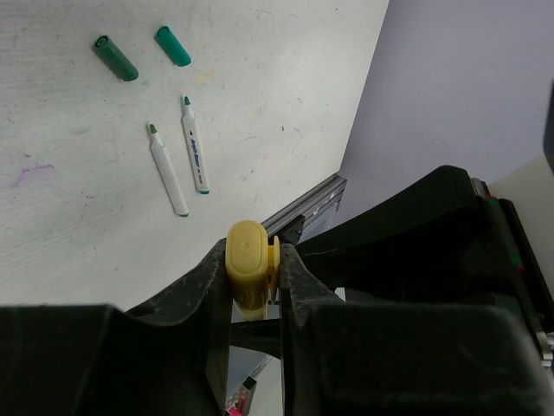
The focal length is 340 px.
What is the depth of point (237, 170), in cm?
41.5
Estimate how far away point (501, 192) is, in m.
0.138
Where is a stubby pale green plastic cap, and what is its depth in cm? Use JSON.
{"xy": [166, 39], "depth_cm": 24.6}
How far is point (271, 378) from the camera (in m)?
1.053
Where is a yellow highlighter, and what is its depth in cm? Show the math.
Position in the image: (253, 260)
Edge pixels: (227, 270), (278, 270)
Span in the image = 278 − 227 = 51 px
True span ≈ 1.8 cm
Distance = focal length × true span / span in the image = 340 × 1.8 / 51 = 12.0 cm
